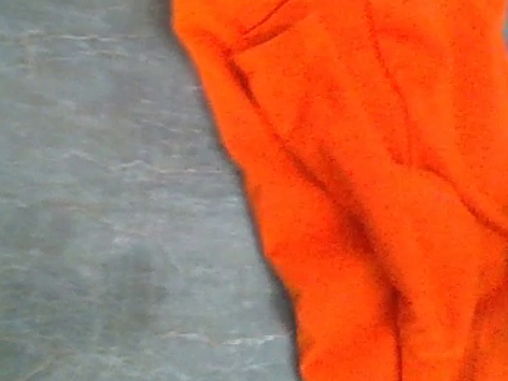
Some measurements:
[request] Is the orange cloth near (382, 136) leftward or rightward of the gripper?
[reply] right
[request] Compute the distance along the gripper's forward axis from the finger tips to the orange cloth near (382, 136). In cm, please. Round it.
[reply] 19
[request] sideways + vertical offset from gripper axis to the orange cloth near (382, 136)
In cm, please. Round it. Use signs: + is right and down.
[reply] [6, 4]
